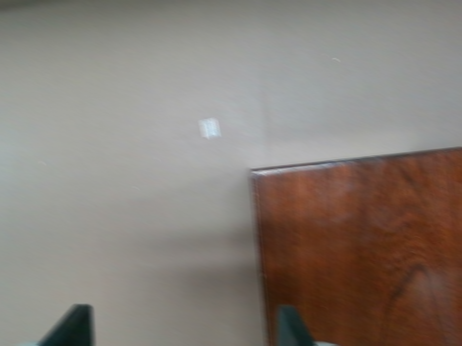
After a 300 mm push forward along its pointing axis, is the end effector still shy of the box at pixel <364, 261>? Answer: no
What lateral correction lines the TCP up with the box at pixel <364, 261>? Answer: 176 mm to the right
